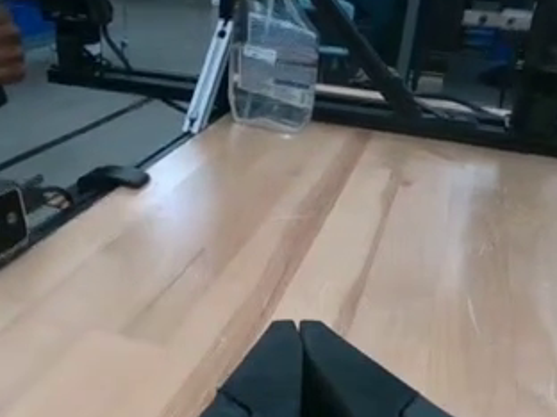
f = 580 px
Operator: What distance separates the surface at x=177, y=262 from the surface at x=4, y=314? No need to be exact.
Robot: 118 mm
Operator: What distance separates the surface at x=20, y=136 from the surface at x=429, y=391? No need to be exact.
Robot: 3073 mm
Operator: What distance separates the surface at x=231, y=230 from the surface at x=157, y=339? No need to be exact.
Robot: 143 mm
